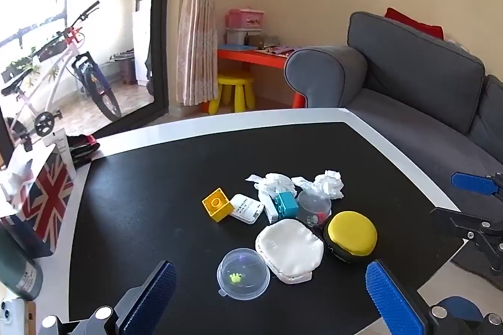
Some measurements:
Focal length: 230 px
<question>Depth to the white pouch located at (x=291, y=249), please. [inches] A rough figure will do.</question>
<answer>11 inches</answer>
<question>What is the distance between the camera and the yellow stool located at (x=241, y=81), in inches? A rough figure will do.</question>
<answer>52 inches</answer>
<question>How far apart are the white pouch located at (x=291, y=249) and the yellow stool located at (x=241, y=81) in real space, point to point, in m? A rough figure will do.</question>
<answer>1.36 meters</answer>
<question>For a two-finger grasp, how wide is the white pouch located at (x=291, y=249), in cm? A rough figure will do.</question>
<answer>8 centimeters</answer>
